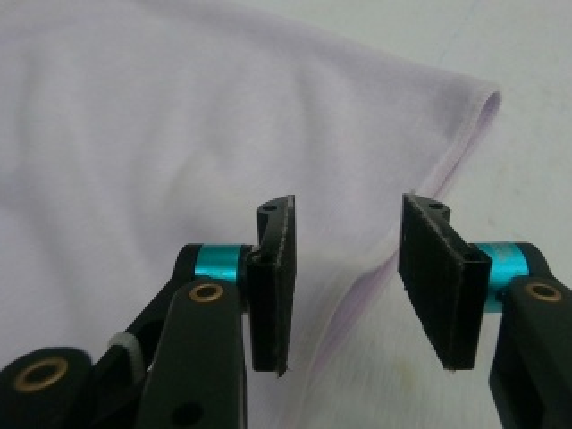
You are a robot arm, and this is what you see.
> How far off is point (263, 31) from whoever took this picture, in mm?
259
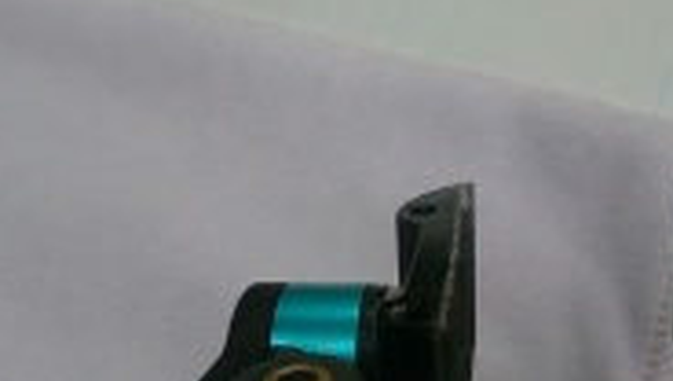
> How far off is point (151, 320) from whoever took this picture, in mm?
182
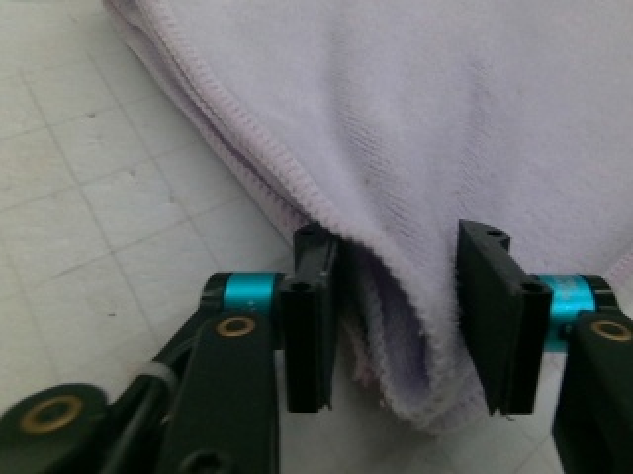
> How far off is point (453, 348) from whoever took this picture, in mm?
87
